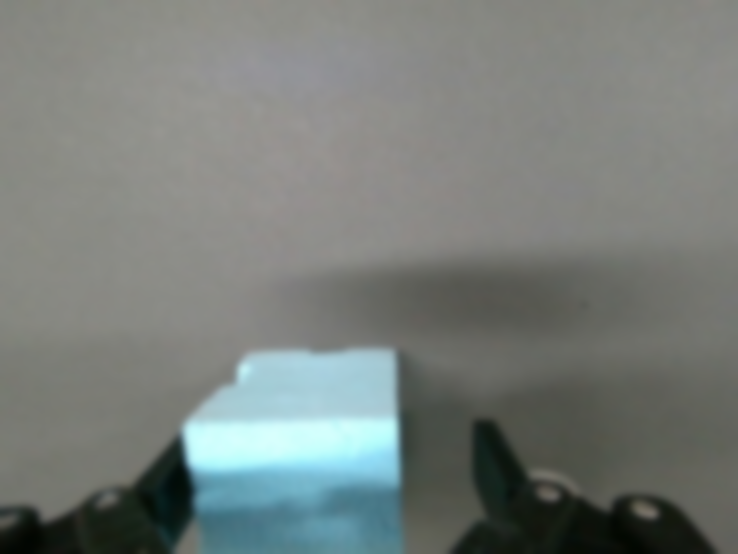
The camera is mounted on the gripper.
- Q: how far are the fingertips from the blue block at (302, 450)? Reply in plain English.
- Measured at the fingertips, my distance to the blue block at (302, 450) is 0.056 meters.
